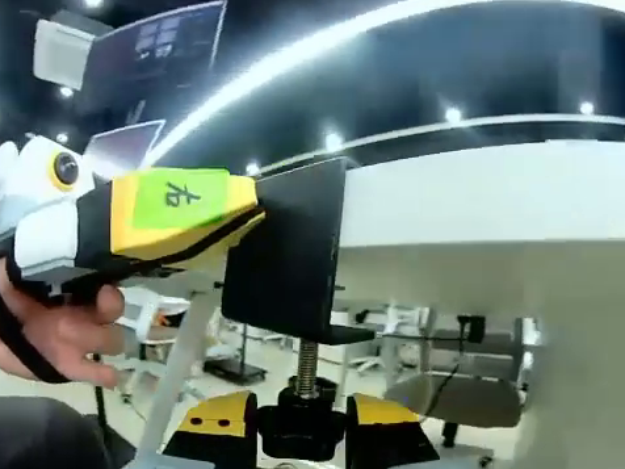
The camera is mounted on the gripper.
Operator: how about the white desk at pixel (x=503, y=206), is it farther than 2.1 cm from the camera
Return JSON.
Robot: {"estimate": true}
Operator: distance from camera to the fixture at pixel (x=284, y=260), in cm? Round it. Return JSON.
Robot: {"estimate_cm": 9}
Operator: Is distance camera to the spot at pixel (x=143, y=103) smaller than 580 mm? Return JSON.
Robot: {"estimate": false}
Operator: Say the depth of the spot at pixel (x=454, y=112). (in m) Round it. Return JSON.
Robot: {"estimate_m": 2.58}
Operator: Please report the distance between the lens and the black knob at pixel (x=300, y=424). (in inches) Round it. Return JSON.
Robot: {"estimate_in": 3}
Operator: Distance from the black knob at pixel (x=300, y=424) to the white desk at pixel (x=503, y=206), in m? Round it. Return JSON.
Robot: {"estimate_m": 0.10}
